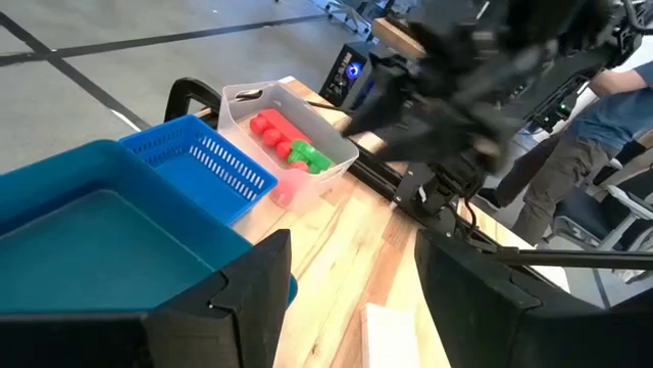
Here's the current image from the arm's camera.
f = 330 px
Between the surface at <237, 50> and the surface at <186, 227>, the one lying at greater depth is the surface at <237, 50>.
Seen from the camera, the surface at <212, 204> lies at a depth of 419 millimetres.
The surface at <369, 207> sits 572 millimetres from the camera.
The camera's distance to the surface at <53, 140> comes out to 1373 millimetres.
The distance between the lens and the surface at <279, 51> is 3046 millimetres.
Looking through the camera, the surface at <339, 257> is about 462 millimetres away.
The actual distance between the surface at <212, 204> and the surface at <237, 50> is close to 2603 millimetres.
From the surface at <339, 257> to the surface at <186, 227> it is 207 millimetres.
